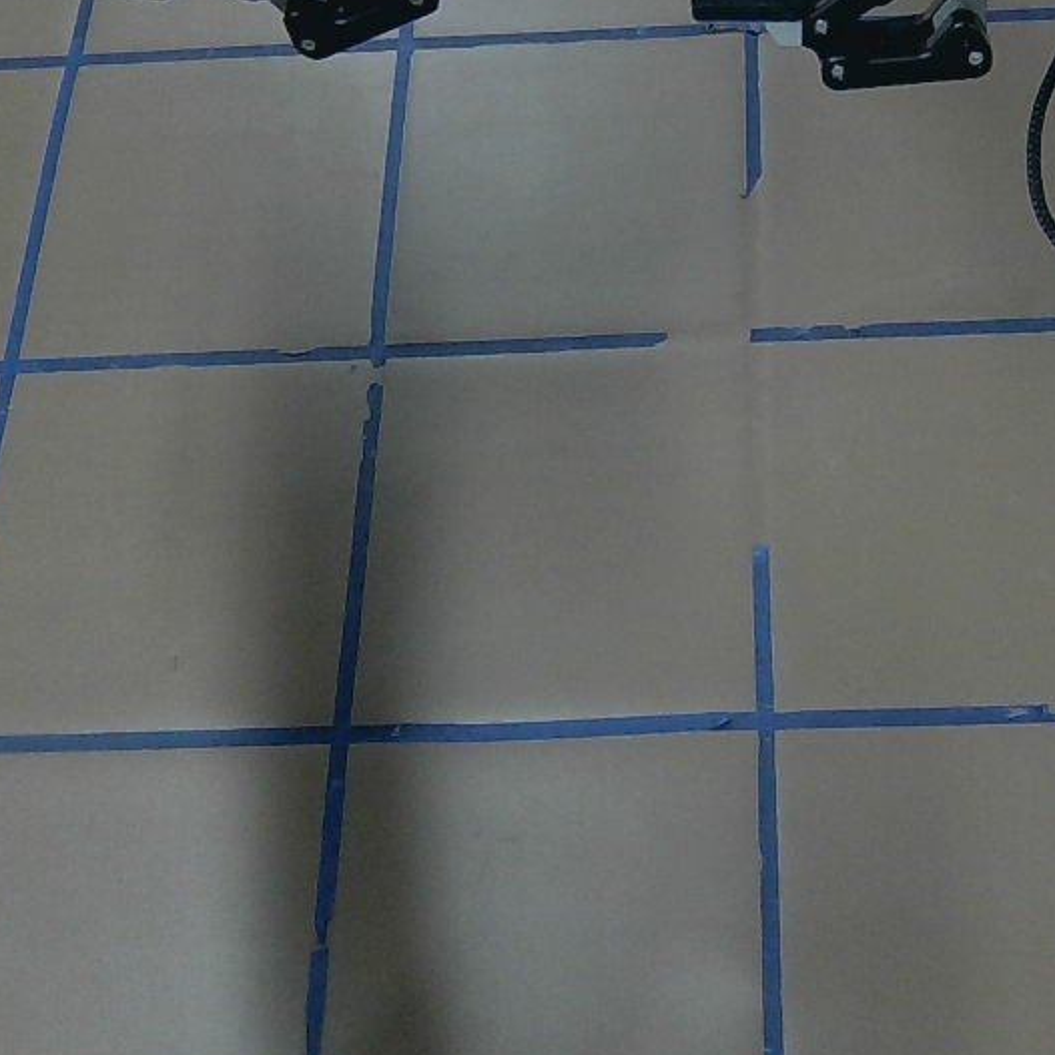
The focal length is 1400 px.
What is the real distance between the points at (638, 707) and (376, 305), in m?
0.313
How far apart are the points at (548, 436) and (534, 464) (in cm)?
1.9
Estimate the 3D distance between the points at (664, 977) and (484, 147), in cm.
53.2
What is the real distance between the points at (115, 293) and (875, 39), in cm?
62.1
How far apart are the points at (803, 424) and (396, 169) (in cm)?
33.1
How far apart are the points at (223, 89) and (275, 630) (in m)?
0.396
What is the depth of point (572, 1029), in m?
0.724
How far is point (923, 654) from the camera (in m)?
0.796
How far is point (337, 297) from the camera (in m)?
0.911
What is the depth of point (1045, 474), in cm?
83.4
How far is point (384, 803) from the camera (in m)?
0.775
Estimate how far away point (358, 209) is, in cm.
94.0
